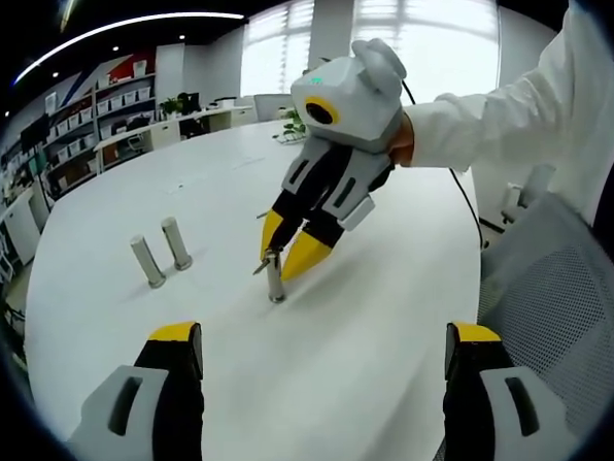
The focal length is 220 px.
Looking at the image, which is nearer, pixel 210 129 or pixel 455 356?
pixel 455 356

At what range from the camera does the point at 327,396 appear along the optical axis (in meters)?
0.138

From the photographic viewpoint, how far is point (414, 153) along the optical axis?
0.183 metres

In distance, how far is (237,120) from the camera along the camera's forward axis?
2791 mm

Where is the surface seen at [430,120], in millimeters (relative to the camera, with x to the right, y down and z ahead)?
(115, -105, 163)

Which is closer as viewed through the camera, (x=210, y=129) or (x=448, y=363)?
(x=448, y=363)

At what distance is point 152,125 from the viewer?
1954 millimetres

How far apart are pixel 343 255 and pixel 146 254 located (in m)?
0.243

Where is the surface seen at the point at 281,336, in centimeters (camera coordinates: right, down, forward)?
(-2.4, 9.8, 18.4)

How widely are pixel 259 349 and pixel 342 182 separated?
0.533 ft

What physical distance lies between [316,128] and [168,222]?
188 mm

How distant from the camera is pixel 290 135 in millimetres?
823

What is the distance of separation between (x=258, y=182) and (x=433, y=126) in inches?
14.56

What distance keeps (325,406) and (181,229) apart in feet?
1.021

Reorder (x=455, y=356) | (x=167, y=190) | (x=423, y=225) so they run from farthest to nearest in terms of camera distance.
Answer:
(x=167, y=190) → (x=423, y=225) → (x=455, y=356)

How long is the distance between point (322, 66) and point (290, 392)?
0.252 metres

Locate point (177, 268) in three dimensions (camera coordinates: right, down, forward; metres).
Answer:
(-0.165, 0.048, 0.239)

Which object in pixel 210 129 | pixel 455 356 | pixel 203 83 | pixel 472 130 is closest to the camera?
pixel 455 356

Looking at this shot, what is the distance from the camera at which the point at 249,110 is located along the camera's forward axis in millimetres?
2852

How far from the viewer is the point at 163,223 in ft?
0.691

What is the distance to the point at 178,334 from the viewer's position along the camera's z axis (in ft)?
0.262

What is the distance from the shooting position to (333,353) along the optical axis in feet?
0.562

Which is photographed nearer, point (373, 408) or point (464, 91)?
point (373, 408)
